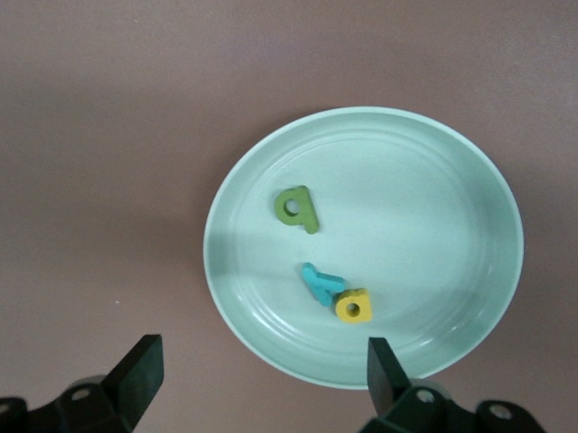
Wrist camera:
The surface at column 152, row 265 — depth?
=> 265 millimeters
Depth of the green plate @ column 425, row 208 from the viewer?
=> 223 millimeters
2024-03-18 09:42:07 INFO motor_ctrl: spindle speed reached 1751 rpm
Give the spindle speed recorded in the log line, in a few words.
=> 1751 rpm
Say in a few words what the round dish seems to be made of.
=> Smooth plastic, it seems
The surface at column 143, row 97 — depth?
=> 222 millimeters
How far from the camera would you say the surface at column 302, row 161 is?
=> 219 millimeters
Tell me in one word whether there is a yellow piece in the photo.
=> Yes
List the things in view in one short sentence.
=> A pale green plate holds a green, a blue and a yellow letter-shaped piece, with two black gripper fingers at the bottom edge.
